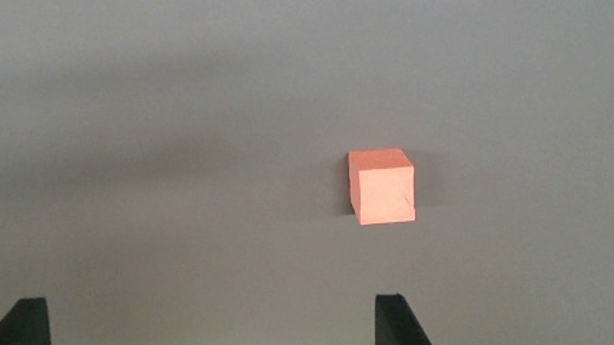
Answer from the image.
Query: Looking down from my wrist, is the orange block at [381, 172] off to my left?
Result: No
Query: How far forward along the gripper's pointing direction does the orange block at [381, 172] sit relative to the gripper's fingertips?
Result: About 41.3 centimetres along the axis.
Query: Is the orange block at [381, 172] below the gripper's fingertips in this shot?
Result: No.
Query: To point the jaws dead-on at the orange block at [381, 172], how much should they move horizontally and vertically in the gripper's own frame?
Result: Move the gripper 15.3 centimetres to the right and 6.2 centimetres down.
